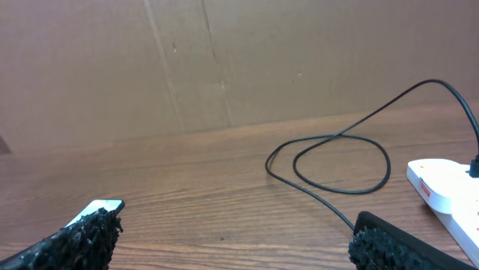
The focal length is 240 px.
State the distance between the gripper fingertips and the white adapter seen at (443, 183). 0.286 m
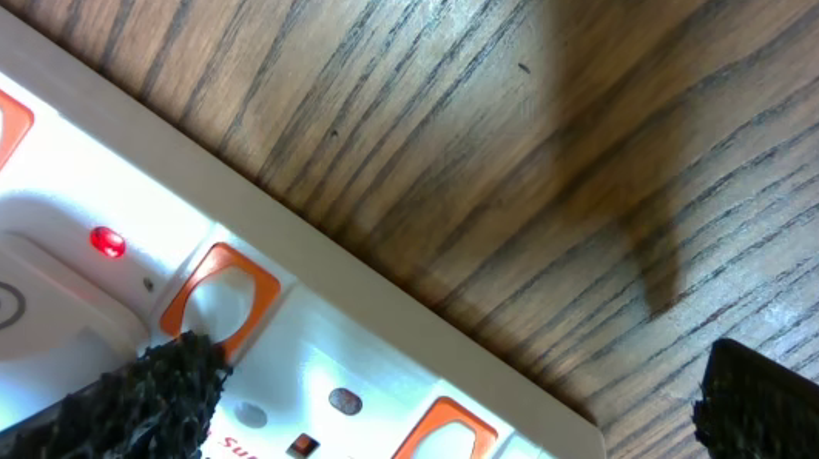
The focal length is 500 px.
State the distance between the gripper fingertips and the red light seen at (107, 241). 0.072 m
